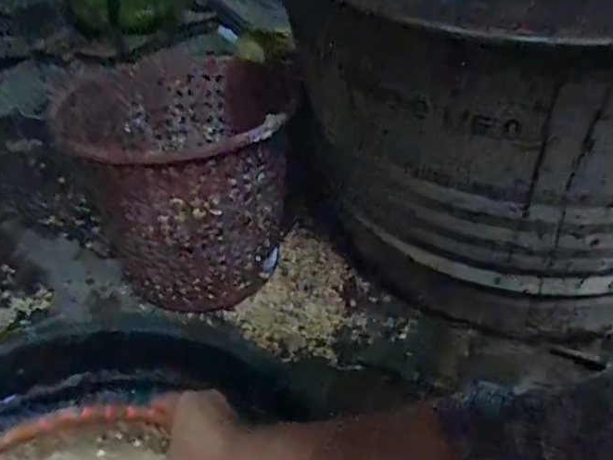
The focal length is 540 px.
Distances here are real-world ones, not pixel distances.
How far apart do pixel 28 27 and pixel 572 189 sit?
1225 millimetres

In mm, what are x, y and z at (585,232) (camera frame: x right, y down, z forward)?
(244, 2, 465)

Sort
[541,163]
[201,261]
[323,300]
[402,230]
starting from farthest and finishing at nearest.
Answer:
[323,300], [201,261], [402,230], [541,163]

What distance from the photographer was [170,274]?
670 mm

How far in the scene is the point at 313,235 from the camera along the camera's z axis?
0.84 metres

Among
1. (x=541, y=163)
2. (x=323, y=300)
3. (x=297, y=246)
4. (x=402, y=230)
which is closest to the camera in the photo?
(x=541, y=163)

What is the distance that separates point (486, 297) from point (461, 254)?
0.07 m

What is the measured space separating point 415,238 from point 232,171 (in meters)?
0.21

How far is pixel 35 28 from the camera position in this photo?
121.7 cm

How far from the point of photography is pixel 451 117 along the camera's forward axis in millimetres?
408

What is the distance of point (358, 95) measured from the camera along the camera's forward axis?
17.73 inches

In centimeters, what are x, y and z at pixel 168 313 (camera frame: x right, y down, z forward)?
(-18.6, 11.2, 72.7)

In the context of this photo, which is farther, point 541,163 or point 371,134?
point 371,134

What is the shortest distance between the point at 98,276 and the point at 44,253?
116mm

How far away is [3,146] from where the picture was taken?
3.606 feet

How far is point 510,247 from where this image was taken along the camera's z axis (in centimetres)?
50.6

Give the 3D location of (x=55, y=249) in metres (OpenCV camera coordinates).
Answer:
(-0.388, 0.029, 0.838)

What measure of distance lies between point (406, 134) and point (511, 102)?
98 millimetres

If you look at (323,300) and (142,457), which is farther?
(323,300)

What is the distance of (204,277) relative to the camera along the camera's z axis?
2.244ft

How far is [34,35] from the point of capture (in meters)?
1.23

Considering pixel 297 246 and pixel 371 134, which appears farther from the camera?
pixel 297 246

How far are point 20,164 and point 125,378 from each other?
25.22 inches
